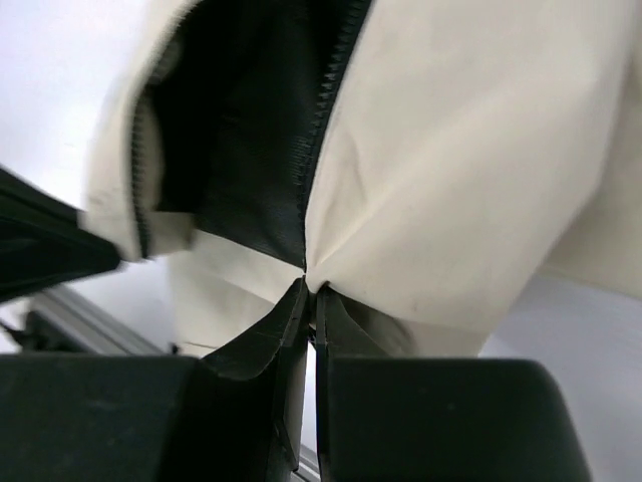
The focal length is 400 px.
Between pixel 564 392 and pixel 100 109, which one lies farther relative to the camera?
pixel 100 109

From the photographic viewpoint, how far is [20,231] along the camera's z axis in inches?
6.70

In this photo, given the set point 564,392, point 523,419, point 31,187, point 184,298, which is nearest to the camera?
point 523,419

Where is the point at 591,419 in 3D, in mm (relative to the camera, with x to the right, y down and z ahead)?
(150, 104, 224)

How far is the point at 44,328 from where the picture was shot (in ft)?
1.545

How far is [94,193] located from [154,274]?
0.224 meters

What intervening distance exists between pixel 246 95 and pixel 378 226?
0.534ft

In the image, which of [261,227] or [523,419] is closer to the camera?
[523,419]

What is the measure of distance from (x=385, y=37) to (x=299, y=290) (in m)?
0.090

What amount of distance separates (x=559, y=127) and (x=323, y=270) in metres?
0.085

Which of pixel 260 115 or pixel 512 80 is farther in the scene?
pixel 260 115

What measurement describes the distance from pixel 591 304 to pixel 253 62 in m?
0.243

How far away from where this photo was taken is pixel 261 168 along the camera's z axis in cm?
24.8

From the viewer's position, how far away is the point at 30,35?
0.466 meters

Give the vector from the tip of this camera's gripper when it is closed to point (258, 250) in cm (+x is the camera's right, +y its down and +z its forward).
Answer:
(-4.4, -1.0, 12.5)

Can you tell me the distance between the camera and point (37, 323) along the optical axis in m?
0.478

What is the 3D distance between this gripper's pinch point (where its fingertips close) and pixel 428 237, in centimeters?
4.9

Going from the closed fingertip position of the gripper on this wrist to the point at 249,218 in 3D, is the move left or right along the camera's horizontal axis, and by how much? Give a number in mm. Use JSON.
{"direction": "left", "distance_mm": 48}

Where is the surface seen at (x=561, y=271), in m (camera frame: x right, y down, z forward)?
(0.128, 0.018, 0.216)

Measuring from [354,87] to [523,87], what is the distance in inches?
2.09

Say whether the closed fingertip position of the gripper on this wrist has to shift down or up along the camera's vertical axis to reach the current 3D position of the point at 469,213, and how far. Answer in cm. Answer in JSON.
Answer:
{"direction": "up", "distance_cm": 2.7}

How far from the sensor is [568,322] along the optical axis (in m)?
0.227

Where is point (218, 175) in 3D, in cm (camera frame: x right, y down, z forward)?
(-7.4, -4.2, 26.1)

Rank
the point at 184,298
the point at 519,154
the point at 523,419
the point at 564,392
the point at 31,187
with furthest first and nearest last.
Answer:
1. the point at 184,298
2. the point at 564,392
3. the point at 31,187
4. the point at 519,154
5. the point at 523,419

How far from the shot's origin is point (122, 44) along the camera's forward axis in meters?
0.392

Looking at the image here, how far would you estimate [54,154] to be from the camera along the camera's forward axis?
45.4 centimetres

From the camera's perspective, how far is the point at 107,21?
401 mm
